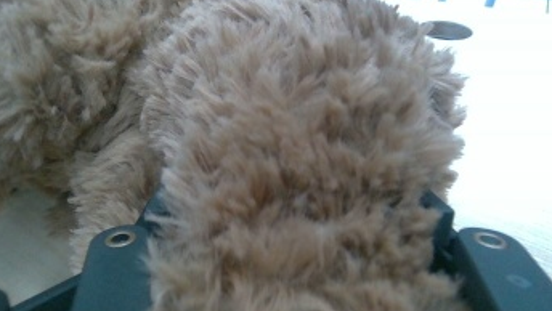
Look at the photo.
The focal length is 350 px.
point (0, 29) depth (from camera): 100 mm
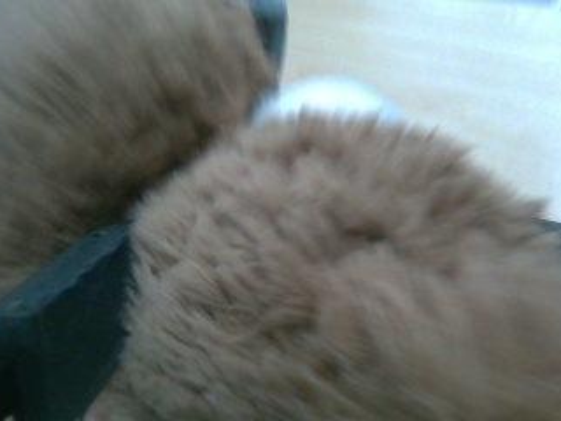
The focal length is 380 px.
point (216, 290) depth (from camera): 69 mm
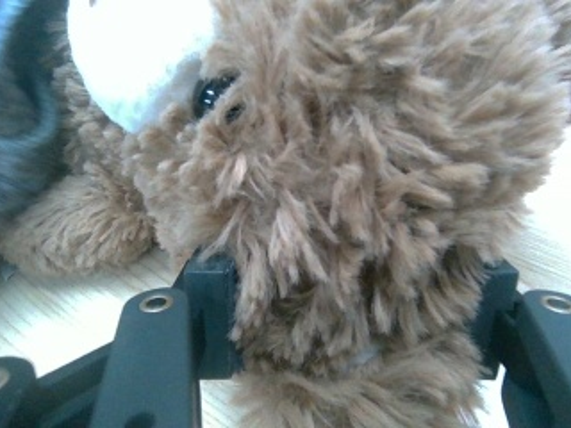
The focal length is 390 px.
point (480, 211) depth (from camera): 62 mm
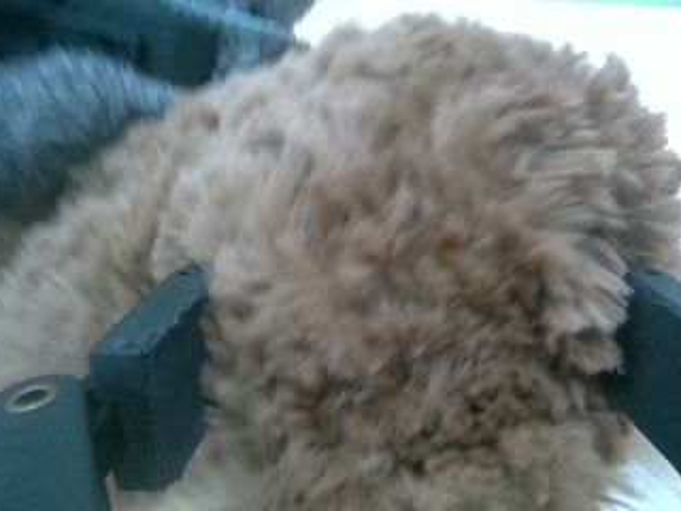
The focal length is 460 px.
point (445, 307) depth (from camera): 79 mm
